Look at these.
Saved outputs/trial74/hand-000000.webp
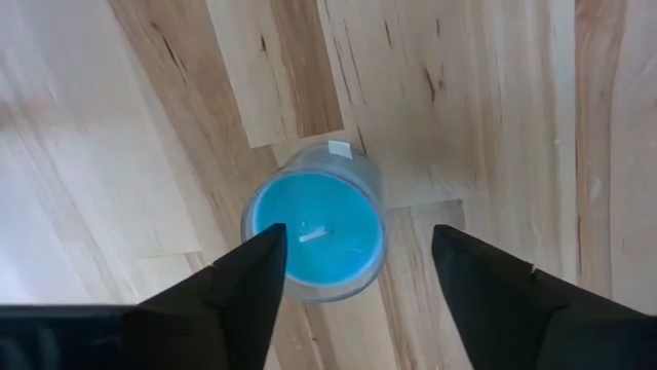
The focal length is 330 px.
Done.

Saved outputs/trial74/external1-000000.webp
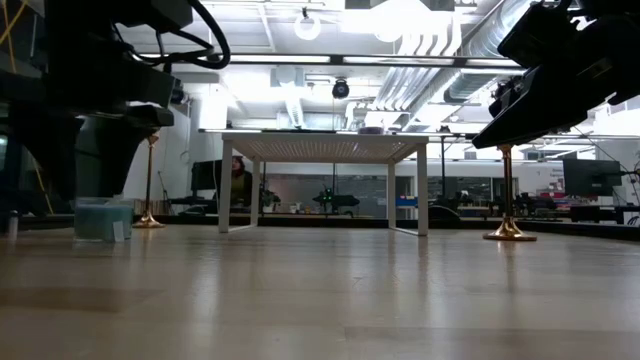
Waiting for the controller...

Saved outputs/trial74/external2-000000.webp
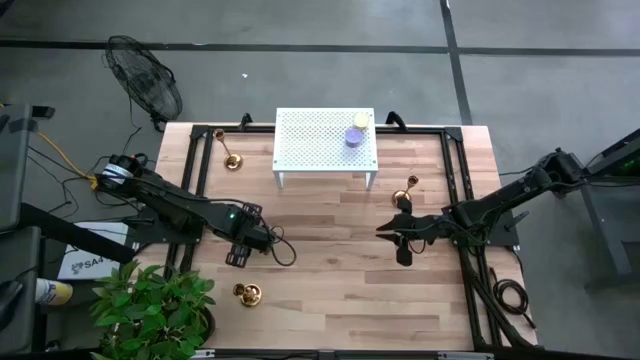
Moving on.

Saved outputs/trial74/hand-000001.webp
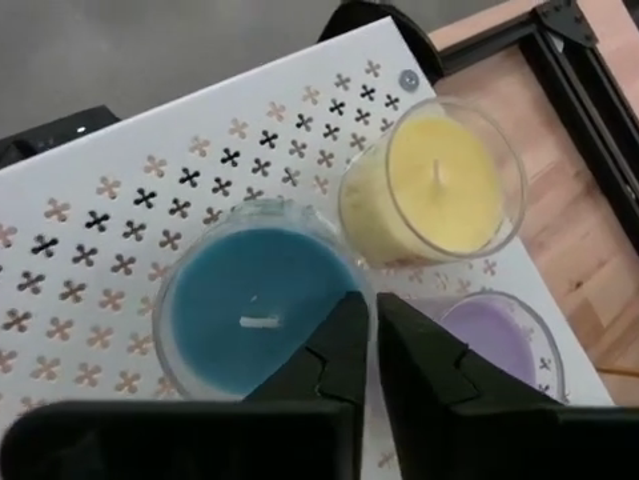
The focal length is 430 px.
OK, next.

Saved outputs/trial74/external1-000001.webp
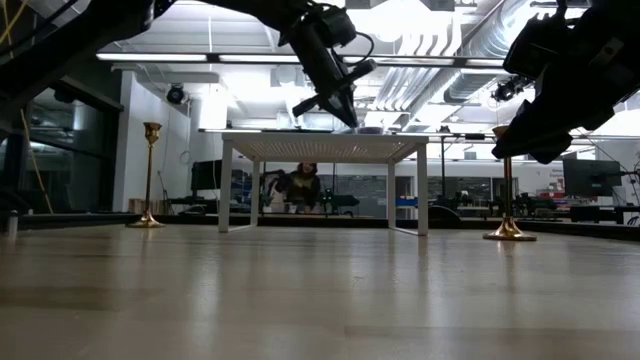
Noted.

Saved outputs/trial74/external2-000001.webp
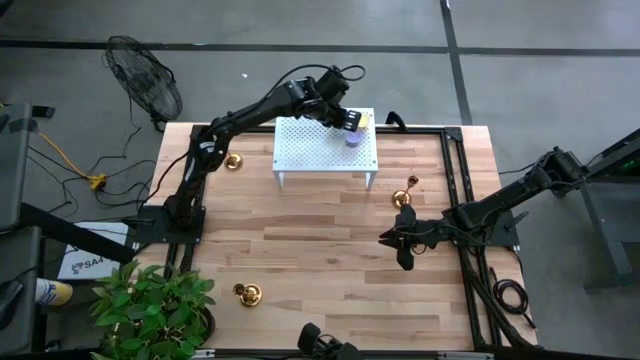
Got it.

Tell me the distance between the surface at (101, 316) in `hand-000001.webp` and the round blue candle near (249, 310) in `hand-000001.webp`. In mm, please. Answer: Roughly 52 millimetres in a straight line.
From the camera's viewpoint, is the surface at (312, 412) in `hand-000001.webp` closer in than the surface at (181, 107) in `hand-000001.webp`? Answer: Yes
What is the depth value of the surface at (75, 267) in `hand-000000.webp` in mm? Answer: The camera is 203 millimetres from the surface at (75, 267) in `hand-000000.webp`.
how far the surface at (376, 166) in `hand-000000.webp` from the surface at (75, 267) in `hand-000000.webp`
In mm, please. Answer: About 195 millimetres.
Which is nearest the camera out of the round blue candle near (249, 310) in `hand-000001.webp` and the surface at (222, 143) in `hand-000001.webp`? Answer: It's the round blue candle near (249, 310) in `hand-000001.webp`.
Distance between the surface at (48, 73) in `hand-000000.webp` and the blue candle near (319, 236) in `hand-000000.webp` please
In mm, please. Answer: ~158 millimetres
